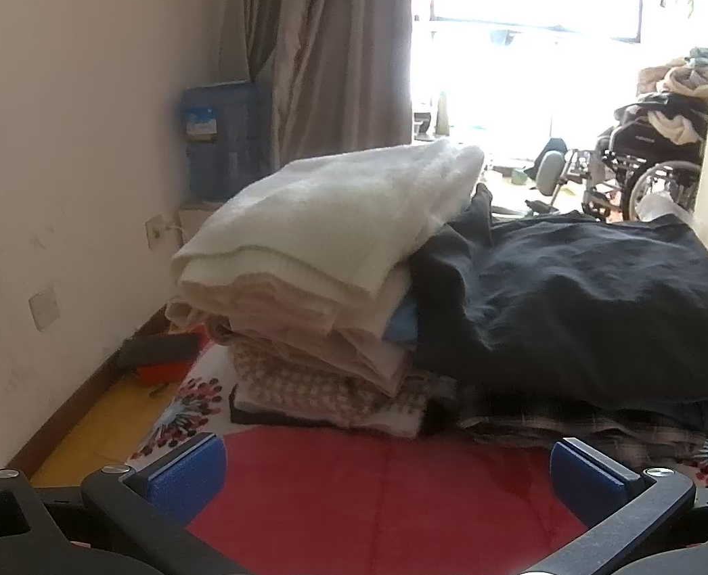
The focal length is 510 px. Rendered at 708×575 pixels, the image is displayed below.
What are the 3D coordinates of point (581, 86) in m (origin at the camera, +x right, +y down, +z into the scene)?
(1.430, -1.319, 2.838)

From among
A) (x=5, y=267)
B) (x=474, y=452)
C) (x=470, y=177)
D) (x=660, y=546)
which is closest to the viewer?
(x=660, y=546)

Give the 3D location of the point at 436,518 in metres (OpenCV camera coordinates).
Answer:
(0.062, 0.179, 0.362)

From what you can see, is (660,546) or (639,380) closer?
(660,546)

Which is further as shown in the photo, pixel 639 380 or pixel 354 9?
pixel 354 9

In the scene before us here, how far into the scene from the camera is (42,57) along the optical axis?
0.931 m

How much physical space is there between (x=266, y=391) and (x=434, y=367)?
0.554 feet

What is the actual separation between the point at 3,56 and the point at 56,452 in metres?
0.947

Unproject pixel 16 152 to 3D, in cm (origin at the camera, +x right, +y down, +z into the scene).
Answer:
(-75.7, -31.2, 92.3)

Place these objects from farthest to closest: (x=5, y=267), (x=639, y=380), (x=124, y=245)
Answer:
(x=124, y=245), (x=5, y=267), (x=639, y=380)

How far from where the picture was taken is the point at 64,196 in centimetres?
110.8

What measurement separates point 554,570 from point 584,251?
435 millimetres

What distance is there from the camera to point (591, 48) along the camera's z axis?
2.732 m

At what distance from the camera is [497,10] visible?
2778mm

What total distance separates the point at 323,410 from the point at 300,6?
143.4cm

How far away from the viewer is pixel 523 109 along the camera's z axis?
298.7cm

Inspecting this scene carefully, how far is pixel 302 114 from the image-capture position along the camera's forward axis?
1.671 m

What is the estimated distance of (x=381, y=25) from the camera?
4.822 ft

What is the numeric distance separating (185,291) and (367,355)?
0.490 ft

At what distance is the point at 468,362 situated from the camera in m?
0.370

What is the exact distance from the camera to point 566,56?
110.06 inches

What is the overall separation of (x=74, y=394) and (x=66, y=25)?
0.944 meters

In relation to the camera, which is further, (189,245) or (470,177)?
(470,177)
